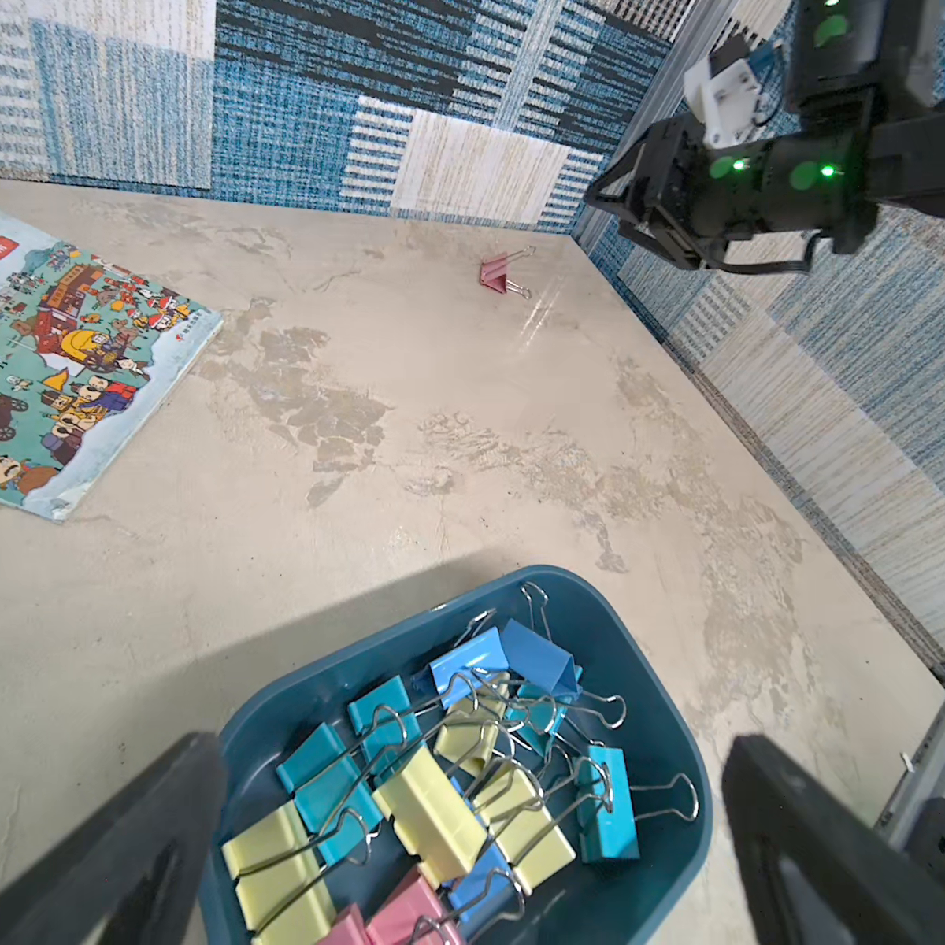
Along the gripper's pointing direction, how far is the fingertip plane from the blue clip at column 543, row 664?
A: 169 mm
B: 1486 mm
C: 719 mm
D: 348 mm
A: 169 mm
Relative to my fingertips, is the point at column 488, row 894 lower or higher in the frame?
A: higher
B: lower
B: lower
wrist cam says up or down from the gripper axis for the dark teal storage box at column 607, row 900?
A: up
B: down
B: down
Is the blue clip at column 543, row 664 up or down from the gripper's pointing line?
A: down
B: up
A: down
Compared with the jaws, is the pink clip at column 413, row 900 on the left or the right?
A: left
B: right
A: left
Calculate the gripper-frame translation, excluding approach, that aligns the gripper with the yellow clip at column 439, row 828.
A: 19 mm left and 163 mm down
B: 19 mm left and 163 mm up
A: 19 mm left and 163 mm down
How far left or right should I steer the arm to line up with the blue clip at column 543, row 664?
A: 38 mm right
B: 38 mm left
A: 38 mm right
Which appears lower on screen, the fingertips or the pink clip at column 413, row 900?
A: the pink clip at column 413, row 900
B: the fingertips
A: the pink clip at column 413, row 900
